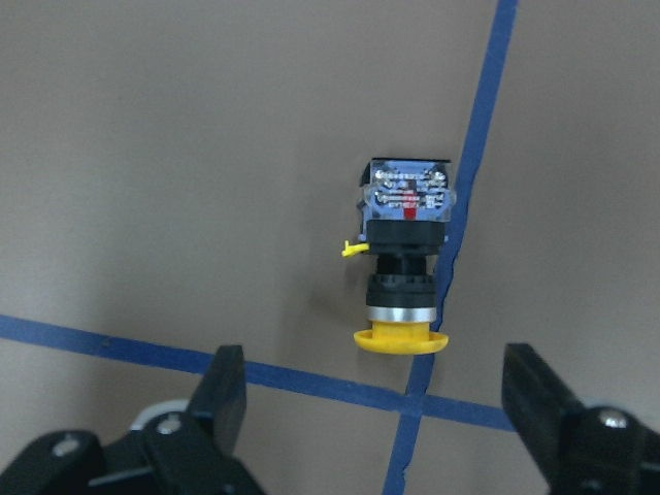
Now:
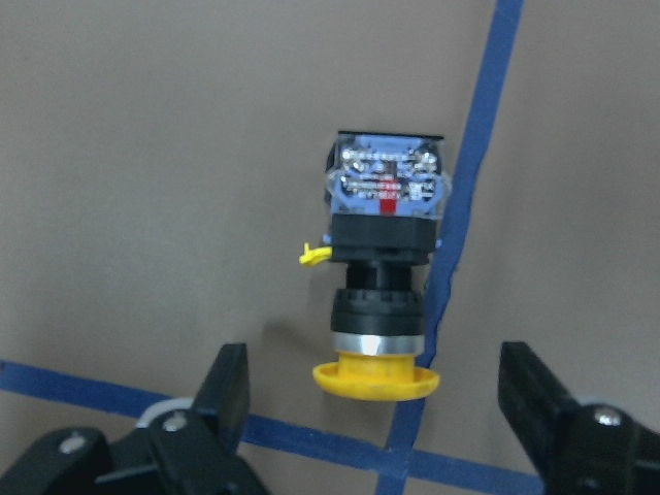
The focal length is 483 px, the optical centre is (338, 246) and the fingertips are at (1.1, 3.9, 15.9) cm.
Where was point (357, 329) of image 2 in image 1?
[387, 304]
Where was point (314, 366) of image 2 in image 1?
[354, 332]
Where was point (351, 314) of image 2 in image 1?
[383, 292]
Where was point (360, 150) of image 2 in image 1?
[388, 171]
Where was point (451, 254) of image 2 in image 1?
[453, 244]
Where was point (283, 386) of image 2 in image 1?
[326, 348]
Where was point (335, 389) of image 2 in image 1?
[372, 348]
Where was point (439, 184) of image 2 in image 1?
[447, 195]
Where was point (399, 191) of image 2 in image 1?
[418, 201]
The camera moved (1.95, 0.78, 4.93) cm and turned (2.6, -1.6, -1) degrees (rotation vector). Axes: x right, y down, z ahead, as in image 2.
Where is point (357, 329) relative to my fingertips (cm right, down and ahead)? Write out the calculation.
In image 1: (387, 304)
Lens distortion: small
Corrected for the turn = (387, 304) rotated by (-2.6, 1.6, 1) degrees = (400, 328)
Shift in x = 400 - 357 = 43 px
Pixels from centre = 400 - 338 = 62 px
Depth = (focal length * move right - pixels from centre * move ahead) / shift = (483 * 1.95 - 62 * 4.93) / 43 = (941.85 - 305.66) / 43 = 636.19 / 43 = 14.8 cm
Right of the camera = (x - centre x) * depth / focal length = (357 - 338) * 14.8 / 483 = 0.6 cm
Down from the camera = (y - centre y) * depth / focal length = (329 - 246) * 14.8 / 483 = 2.5 cm
Offset = (right, down, depth) - fingertips = (0.6, 2.5, 14.8) - (1.1, 3.9, 15.9) = (-0.5, -1.4, -1.1) cm
Would the fingertips close on that exact spot? maybe
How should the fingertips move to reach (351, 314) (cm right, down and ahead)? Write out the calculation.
In image 1: (383, 292)
Lens distortion: small
Corrected for the turn = (383, 292) rotated by (-2.6, 1.6, 1) degrees = (396, 315)
Shift in x = 396 - 351 = 45 px
Pixels from centre = 396 - 338 = 58 px
Depth = (focal length * move right - pixels from centre * move ahead) / shift = (483 * 1.95 - 58 * 4.93) / 45 = (941.85 - 285.94) / 45 = 655.91 / 45 = 14.6 cm
Right of the camera = (x - centre x) * depth / focal length = (351 - 338) * 14.6 / 483 = 0.4 cm
Down from the camera = (y - centre y) * depth / focal length = (314 - 246) * 14.6 / 483 = 2.1 cm
Offset = (right, down, depth) - fingertips = (0.4, 2.1, 14.6) - (1.1, 3.9, 15.9) = (-0.7, -1.8, -1.3) cm
Would the fingertips close on that exact spot? no
